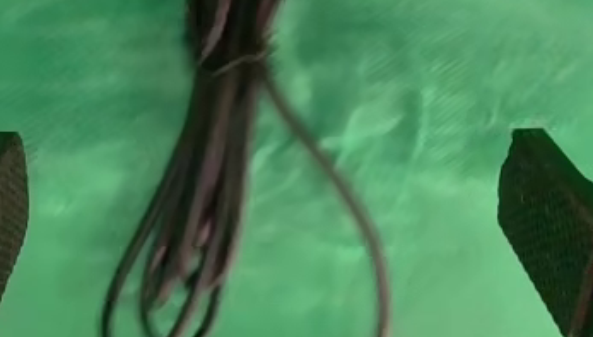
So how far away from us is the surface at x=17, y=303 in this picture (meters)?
Roughly 0.170 meters.
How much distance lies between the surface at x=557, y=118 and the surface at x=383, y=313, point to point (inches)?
Roughly 2.5 inches.
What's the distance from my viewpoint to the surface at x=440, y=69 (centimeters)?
Roughly 17.0 centimeters.
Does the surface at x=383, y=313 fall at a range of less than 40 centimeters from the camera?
Yes.
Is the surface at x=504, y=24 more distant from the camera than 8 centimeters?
Yes.
